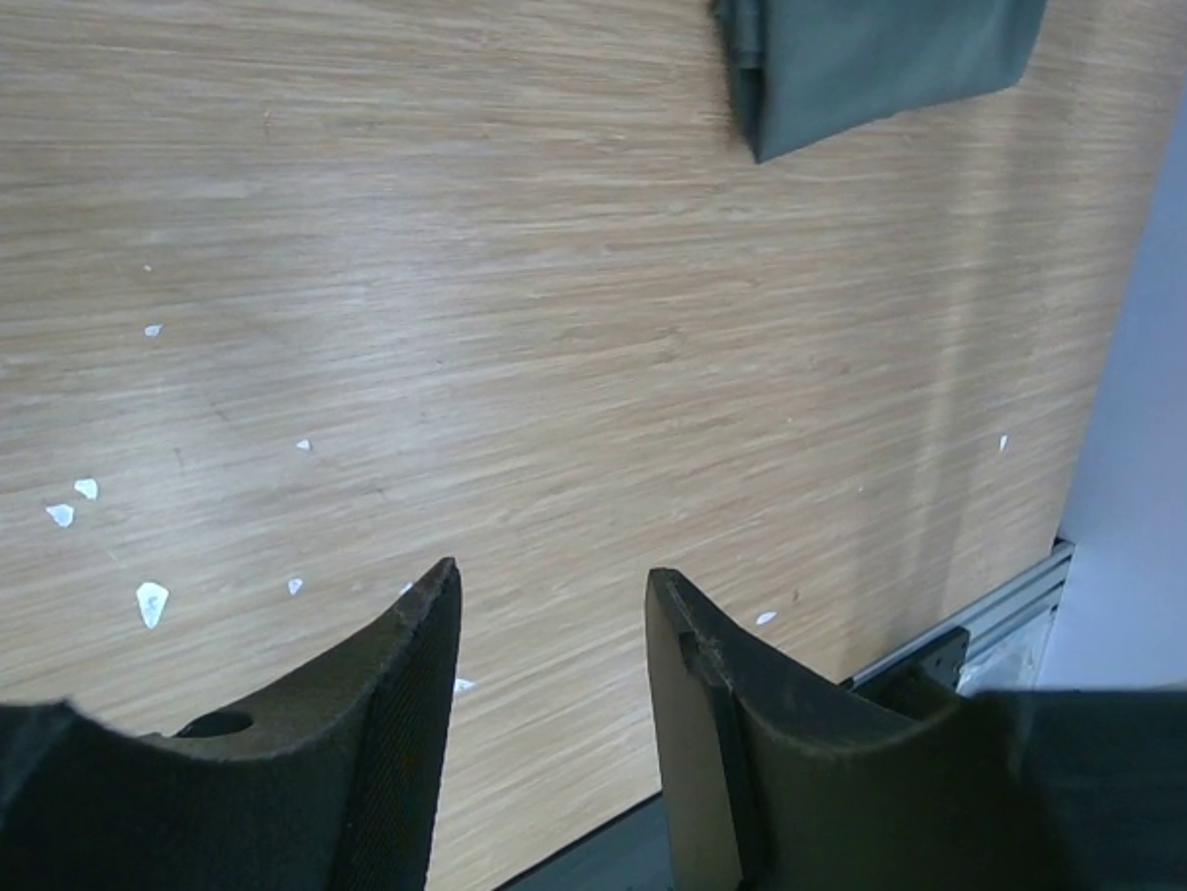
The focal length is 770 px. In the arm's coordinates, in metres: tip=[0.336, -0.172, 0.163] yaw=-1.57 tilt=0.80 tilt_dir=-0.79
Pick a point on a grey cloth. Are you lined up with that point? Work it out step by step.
Grey cloth: pixel (819, 67)
Going straight down, the gripper lands at: (302, 406)
Gap right in the picture ~ 0.237 m
Gap up in the picture ~ 0.122 m
Picture right, in the arm's axes = (cos(yaw), sin(yaw)) = (cos(-1.57), sin(-1.57)) = (0.001, -1.000)
Picture up, in the arm's axes = (-sin(yaw), cos(yaw)) = (1.000, 0.001)
Move = gap right * picture right + gap up * picture up = 0.237 * (0.001, -1.000) + 0.122 * (1.000, 0.001) = (0.122, -0.237) m
New position = tip + move = (0.336, -0.172) + (0.122, -0.237) = (0.458, -0.409) m
Length of the move = sqrt(0.122**2 + (-0.237)**2) = 0.267 m
Lined up (within 0.02 m)? 0.267 >= 0.02, so no
